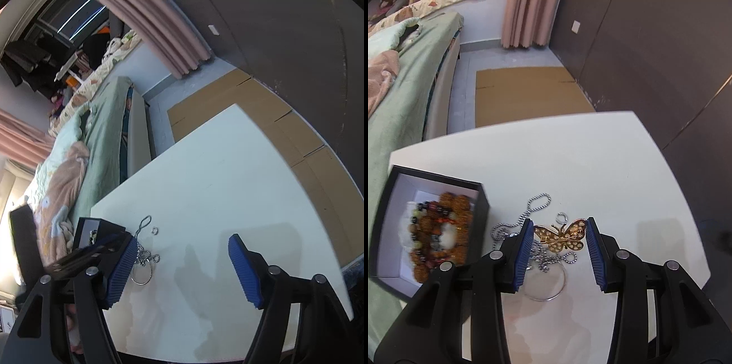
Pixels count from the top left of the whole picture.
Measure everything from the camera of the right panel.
Give me the direct distance from the black box at column 426, row 232 to the dark wall at column 684, row 84. [cm] Just the number.
77.1
What's the range from the camera to the white table at column 586, row 168 in cm? Just the number.
22.5
Quick one: depth of the dark wall at column 684, row 84 in cm? Just the number.
40.1
Check whether the distance from the camera to the spot at column 476, row 206 exceeds 4.9cm.
Yes.
Which is nearer to the camera, would you say: the spot at column 516, row 147 or the black box at column 426, row 232?
black box at column 426, row 232
